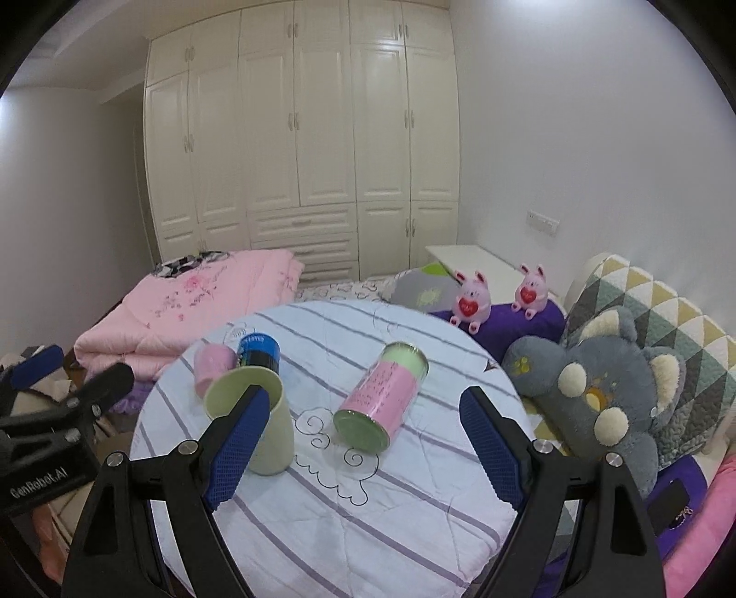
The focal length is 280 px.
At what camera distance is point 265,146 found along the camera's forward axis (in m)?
1.638

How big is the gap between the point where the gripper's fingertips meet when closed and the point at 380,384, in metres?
0.176

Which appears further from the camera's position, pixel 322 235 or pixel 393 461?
pixel 322 235

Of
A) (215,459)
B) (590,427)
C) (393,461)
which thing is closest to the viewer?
(215,459)

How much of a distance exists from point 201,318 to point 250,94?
1.645 meters

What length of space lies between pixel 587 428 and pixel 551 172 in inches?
44.39

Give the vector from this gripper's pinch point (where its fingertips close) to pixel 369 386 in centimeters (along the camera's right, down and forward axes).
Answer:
(0.7, 4.0, 17.1)

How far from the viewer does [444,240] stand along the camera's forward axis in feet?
7.096

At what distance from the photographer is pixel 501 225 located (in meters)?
1.522

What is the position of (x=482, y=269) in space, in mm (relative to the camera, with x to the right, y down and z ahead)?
(663, -254, 1453)

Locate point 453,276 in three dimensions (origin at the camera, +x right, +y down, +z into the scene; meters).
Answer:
(0.478, -0.205, 1.425)

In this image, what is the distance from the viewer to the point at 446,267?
1494mm

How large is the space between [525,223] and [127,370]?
5.350 ft

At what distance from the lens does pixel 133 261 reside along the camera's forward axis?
8.717 ft

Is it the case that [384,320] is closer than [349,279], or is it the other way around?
[384,320]

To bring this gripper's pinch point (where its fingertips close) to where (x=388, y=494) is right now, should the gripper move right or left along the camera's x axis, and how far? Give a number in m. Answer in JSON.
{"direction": "right", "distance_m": 0.025}

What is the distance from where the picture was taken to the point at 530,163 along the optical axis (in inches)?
43.90

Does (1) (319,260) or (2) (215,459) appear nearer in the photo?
(2) (215,459)

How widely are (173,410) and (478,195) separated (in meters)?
1.994

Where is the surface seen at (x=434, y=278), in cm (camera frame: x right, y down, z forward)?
(35.6, -18.6, 137.4)

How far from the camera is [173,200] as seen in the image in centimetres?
167.8

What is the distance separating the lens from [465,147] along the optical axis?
1.717 m

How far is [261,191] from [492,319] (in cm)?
174.4

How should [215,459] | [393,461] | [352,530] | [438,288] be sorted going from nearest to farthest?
[215,459] → [352,530] → [393,461] → [438,288]

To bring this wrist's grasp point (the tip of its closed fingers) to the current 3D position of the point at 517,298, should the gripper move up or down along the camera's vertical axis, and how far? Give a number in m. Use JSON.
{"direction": "up", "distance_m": 0.091}

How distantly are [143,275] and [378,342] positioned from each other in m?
3.819

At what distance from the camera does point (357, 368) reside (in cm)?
42.2
